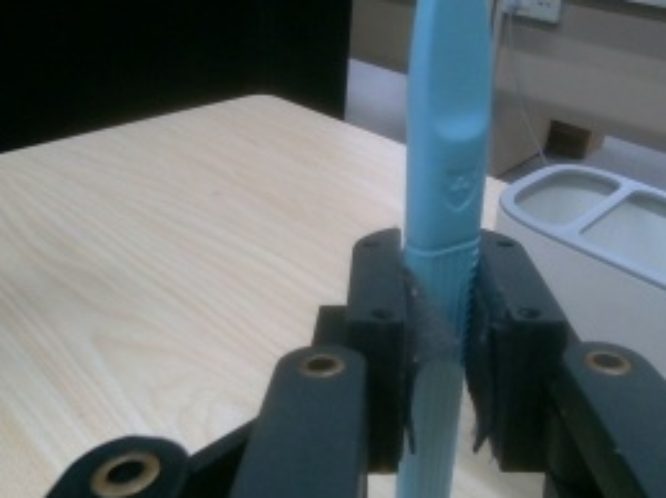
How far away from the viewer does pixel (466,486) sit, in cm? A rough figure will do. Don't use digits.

Twenty-four centimetres

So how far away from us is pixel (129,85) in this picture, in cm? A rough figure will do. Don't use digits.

One hundred twenty-five centimetres

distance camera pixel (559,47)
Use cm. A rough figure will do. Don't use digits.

One hundred forty-five centimetres

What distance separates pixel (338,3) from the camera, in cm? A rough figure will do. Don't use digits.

One hundred thirty-two centimetres

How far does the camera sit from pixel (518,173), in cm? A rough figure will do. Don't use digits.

One hundred ninety-four centimetres

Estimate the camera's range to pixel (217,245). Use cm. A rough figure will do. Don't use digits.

Forty-one centimetres

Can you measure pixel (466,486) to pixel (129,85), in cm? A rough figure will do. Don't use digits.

One hundred twenty-two centimetres

